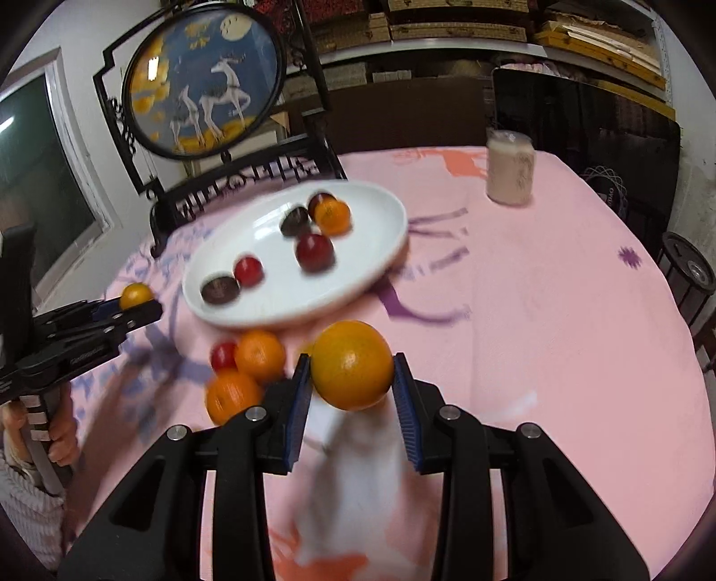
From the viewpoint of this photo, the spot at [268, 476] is 0.145m away.
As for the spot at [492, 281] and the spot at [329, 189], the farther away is the spot at [329, 189].
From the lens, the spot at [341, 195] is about 0.354m away.
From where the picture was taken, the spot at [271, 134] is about 1.044m away.
